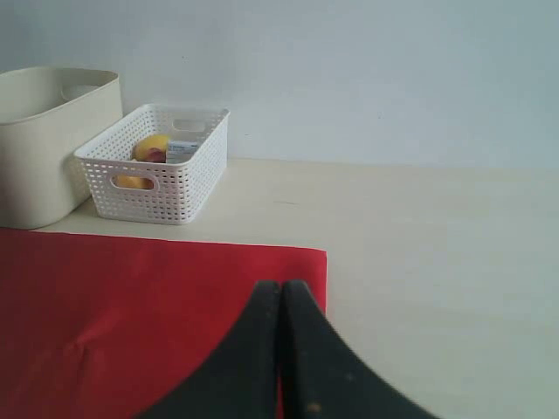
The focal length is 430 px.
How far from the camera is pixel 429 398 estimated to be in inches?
13.29

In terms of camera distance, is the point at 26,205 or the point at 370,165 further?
the point at 370,165

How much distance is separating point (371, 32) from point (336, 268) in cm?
34.0

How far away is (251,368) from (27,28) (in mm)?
751

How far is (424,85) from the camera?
0.634 meters

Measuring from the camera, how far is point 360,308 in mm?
420

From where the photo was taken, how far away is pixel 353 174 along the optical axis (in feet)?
2.223

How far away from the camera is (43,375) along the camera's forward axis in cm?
34.5

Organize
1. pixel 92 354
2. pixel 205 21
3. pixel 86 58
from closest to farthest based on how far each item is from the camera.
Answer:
pixel 92 354, pixel 205 21, pixel 86 58

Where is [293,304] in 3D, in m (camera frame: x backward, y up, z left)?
(-0.100, -0.026, -0.004)

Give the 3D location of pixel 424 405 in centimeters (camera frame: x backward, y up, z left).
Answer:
(-33.2, -16.3, -11.2)

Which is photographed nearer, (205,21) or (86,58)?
(205,21)

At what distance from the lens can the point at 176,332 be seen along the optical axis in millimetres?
382

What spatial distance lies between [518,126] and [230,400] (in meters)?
0.703

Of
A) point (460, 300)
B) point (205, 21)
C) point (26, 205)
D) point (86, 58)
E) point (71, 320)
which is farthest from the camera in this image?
point (86, 58)

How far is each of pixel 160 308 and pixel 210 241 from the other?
12.5cm

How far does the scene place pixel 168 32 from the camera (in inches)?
25.15

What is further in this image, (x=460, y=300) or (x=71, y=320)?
(x=460, y=300)

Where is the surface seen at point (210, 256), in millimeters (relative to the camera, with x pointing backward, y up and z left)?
(-464, -69, 72)

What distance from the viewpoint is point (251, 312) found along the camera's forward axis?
96 mm

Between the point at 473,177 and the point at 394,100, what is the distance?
17.1 cm

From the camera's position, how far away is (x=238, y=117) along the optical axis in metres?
0.695

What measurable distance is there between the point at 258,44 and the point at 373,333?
17.08 inches
